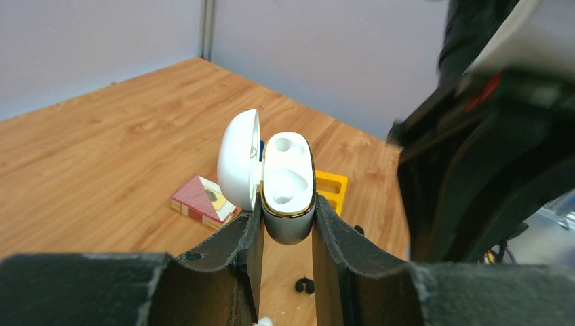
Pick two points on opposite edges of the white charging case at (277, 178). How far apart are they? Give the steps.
Physical span: about 4.7 cm
Edges: (225, 133), (313, 209)
Apparent span = sqrt((313 - 225)^2 + (209 - 133)^2) = 116 px
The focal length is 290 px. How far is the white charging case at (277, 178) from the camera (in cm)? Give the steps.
Distance from the camera = focal length * physical span / apparent span = 290 * 4.7 / 116 = 11.8 cm
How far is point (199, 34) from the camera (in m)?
0.839
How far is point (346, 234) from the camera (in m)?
0.094
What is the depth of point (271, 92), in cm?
80.1
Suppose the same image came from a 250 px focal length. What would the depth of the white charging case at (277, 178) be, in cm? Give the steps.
Distance from the camera = focal length * physical span / apparent span = 250 * 4.7 / 116 = 10.1 cm
